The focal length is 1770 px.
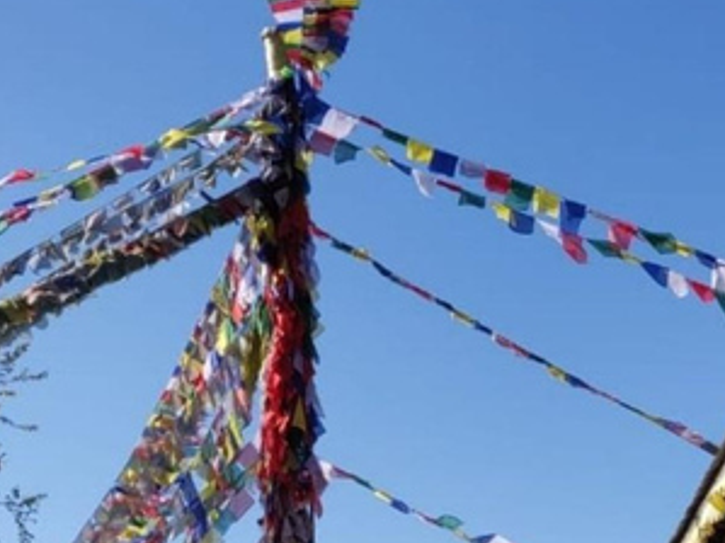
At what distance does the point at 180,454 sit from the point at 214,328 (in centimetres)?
176

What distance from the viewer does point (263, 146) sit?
21.5 metres

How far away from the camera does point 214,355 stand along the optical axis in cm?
2384

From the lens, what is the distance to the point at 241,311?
23.2 meters

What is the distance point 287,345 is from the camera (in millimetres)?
21896

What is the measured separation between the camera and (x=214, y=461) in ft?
78.0

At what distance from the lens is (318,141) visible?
21.6 m

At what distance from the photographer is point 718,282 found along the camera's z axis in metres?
18.9

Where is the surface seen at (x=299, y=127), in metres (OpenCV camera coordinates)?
(-0.77, -1.74, 21.59)

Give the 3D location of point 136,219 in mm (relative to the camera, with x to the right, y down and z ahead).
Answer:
(-2753, -638, 21543)

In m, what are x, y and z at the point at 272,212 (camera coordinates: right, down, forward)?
(-1.11, -0.73, 21.82)

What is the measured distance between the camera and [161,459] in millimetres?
23477

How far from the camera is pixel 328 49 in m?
20.6
